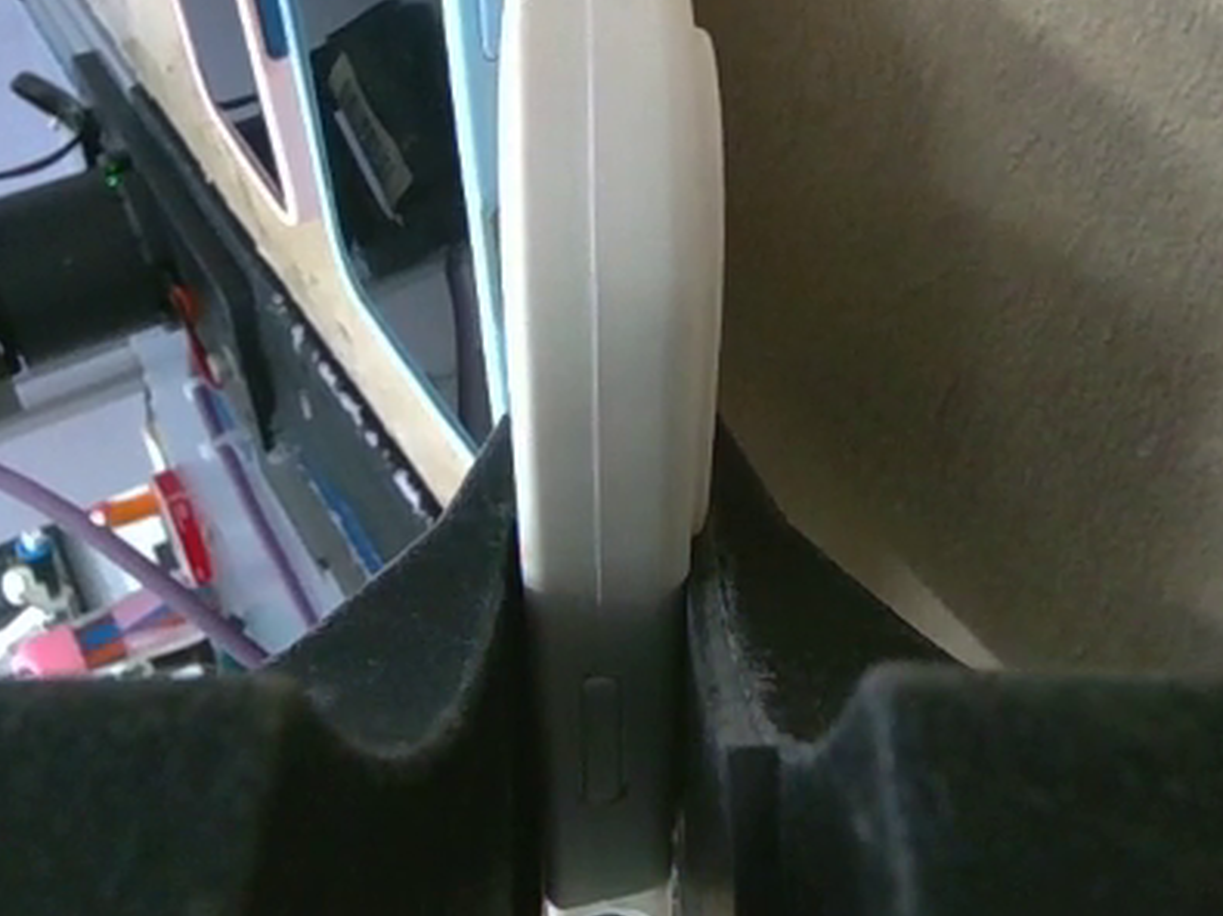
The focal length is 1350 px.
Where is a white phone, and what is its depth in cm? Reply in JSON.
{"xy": [611, 146], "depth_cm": 7.9}
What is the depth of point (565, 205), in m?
0.08
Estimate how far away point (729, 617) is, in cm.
8.7
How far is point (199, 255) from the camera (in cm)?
43.2
